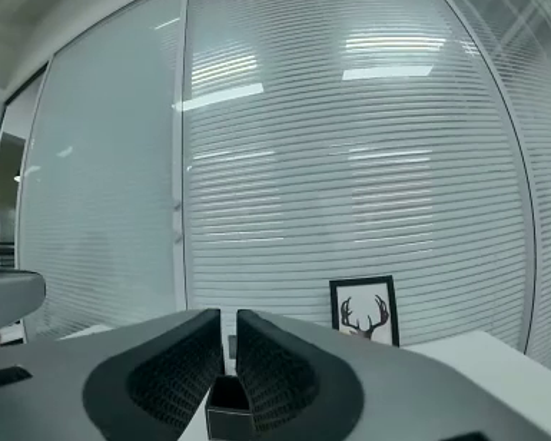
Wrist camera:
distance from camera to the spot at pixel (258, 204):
0.582 meters
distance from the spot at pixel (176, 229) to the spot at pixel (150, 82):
0.583 meters
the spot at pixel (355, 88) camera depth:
0.571 meters
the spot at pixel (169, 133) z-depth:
0.606 meters
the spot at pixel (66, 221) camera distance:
0.637 meters
